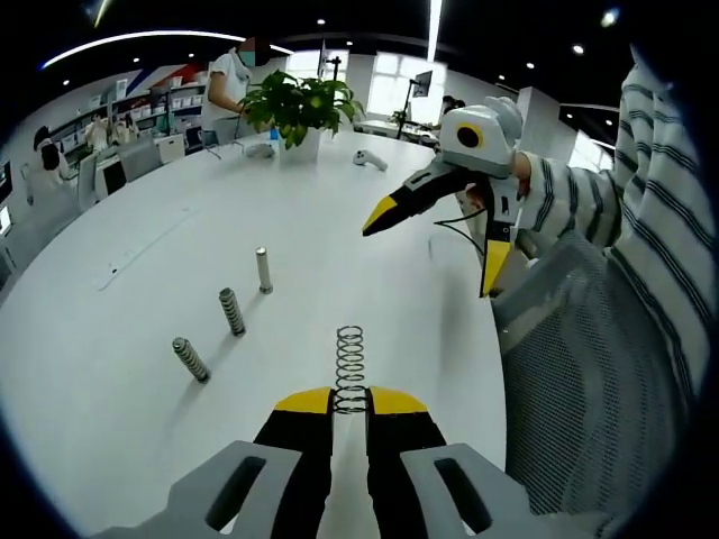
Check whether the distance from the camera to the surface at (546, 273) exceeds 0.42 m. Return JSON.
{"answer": false}

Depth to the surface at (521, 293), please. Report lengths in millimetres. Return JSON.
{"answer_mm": 274}

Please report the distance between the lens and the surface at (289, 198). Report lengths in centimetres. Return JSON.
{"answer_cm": 48.1}

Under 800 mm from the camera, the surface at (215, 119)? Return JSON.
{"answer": false}

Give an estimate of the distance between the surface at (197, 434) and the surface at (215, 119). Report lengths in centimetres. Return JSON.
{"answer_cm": 156.5}

